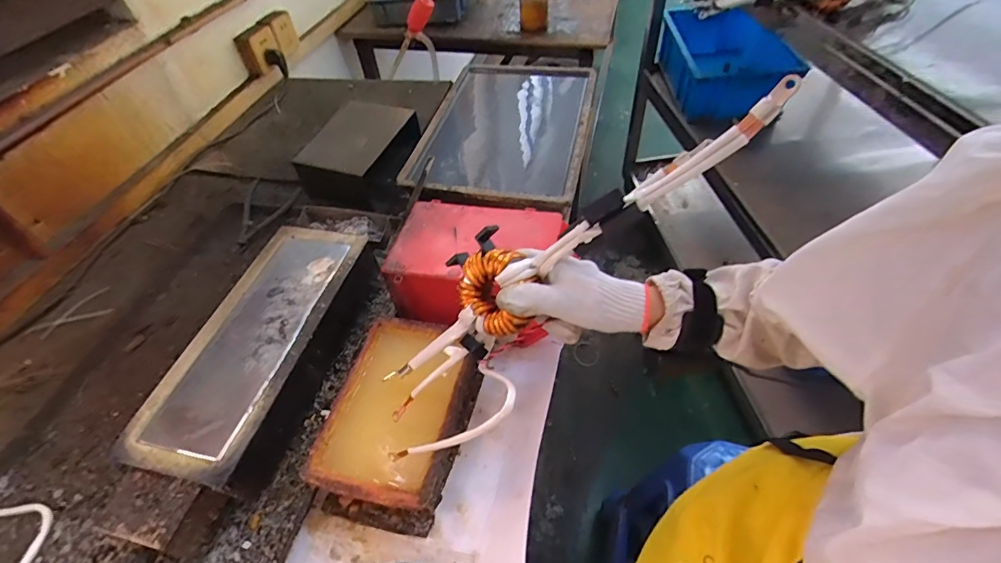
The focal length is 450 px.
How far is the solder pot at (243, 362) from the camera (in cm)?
57.6
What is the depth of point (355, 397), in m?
0.478
